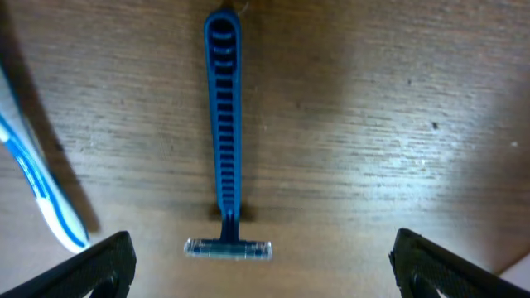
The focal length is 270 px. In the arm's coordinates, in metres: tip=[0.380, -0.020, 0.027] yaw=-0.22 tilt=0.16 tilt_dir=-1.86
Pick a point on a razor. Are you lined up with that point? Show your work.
Razor: at (225, 141)
Spot straight below the gripper: (265, 176)
Gap right in the image ≈ -0.015 m
Gap up in the image ≈ 0.025 m
Image right, in the arm's axes = (cos(yaw), sin(yaw)) = (cos(-0.22), sin(-0.22)) = (0.976, -0.218)
Image up, in the arm's axes = (-sin(yaw), cos(yaw)) = (0.218, 0.976)
Move = gap right × image right + gap up × image up = -0.015 × (0.976, -0.218) + 0.025 × (0.218, 0.976) = (-0.009, 0.028) m
Target = tip + move = (0.380, -0.020) + (-0.009, 0.028) = (0.371, 0.008) m
Distance to move = √((-0.009)² + 0.028²) = 0.029 m
Lined up (within 0.02 m)? 0.029 ≥ 0.02, so no
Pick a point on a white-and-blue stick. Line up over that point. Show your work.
White-and-blue stick: at (37, 186)
Spot straight below the gripper: (265, 176)
Gap right in the image ≈ -0.098 m
Gap up in the image ≈ 0.002 m
Image right, in the arm's axes = (cos(yaw), sin(yaw)) = (cos(-0.22), sin(-0.22)) = (0.976, -0.218)
Image up, in the arm's axes = (-sin(yaw), cos(yaw)) = (0.218, 0.976)
Move = gap right × image right + gap up × image up = -0.098 × (0.976, -0.218) + 0.002 × (0.218, 0.976) = (-0.095, 0.023) m
Target = tip + move = (0.380, -0.020) + (-0.095, 0.023) = (0.285, 0.003) m
Distance to move = √((-0.095)² + 0.023²) = 0.098 m
Lined up to begin with (within 0.02 m)? 0.098 ≥ 0.02, so no
